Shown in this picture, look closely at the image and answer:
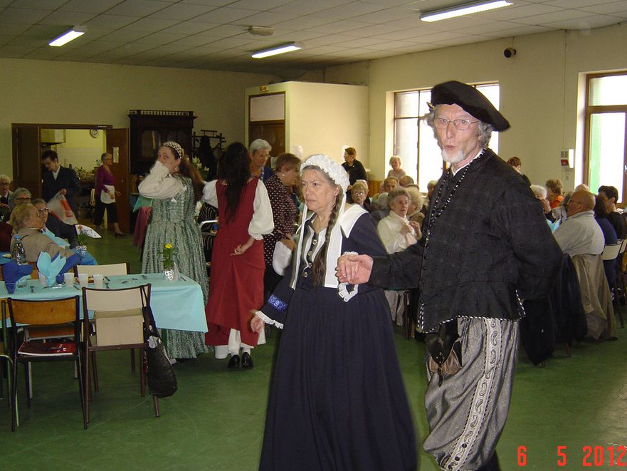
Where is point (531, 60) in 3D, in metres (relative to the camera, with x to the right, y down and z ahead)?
(3.41, -2.72, 10.95)

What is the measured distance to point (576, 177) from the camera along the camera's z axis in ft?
34.6

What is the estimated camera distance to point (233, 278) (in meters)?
5.27

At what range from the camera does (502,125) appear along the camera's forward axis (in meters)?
2.32

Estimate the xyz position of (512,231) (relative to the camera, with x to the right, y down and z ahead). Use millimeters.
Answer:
(625, -13, 2202)

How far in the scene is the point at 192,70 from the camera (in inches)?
636

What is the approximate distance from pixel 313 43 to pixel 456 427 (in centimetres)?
1045

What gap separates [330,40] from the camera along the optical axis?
1173 cm

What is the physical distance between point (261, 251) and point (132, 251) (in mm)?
6849

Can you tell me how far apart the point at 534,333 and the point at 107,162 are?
35.9 feet

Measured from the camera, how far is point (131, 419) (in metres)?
4.34

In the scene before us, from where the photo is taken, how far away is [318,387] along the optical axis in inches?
120

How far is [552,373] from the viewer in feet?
17.2

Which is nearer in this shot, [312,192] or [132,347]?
[312,192]

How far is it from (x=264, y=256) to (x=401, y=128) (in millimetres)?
8966

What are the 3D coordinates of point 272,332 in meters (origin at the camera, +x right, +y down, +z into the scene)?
(-0.39, 0.92, 6.73)

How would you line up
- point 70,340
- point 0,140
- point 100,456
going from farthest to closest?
point 0,140 > point 70,340 > point 100,456

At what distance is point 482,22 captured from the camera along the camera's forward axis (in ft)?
32.4

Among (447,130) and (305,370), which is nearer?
(447,130)

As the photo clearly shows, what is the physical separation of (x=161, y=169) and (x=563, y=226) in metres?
3.48

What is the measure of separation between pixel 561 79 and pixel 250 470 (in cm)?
880

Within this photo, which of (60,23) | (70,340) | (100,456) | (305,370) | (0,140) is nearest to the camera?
(305,370)

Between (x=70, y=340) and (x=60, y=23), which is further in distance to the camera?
(x=60, y=23)
